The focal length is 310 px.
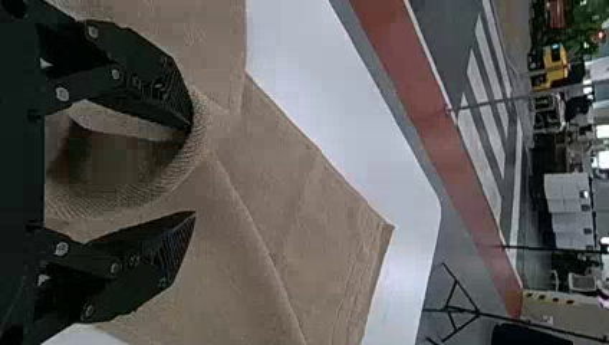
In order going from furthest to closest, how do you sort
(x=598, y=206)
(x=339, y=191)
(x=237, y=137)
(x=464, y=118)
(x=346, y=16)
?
(x=598, y=206), (x=464, y=118), (x=346, y=16), (x=339, y=191), (x=237, y=137)

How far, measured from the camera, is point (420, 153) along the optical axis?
268.6 cm

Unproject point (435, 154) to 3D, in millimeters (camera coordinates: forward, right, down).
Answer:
(2974, 1257, -160)

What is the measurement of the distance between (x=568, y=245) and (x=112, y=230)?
33.081 feet

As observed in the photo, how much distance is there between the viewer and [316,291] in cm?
39.2

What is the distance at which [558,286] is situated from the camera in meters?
8.275

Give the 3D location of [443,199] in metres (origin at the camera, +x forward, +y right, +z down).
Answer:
(3.023, 1.349, 0.272)

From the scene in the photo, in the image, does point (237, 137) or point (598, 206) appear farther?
point (598, 206)

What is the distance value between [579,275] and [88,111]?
11093mm

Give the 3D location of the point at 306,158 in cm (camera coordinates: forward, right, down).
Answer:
(38.7, 0.2, -1.5)

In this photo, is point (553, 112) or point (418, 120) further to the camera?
point (553, 112)

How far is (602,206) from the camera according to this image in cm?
702.5

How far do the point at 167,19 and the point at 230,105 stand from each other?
90 millimetres

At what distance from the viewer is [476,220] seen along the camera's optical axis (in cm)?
382.7

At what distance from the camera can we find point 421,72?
2.849m

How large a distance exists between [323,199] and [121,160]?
24.9 cm

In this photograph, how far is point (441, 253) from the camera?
290.7 centimetres

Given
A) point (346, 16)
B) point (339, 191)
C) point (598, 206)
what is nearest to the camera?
point (339, 191)

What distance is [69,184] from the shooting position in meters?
0.208

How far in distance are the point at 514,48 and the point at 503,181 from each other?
3450mm

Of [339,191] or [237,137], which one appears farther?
[339,191]

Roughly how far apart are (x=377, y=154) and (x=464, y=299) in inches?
134.83

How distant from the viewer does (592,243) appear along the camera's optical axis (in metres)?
7.268
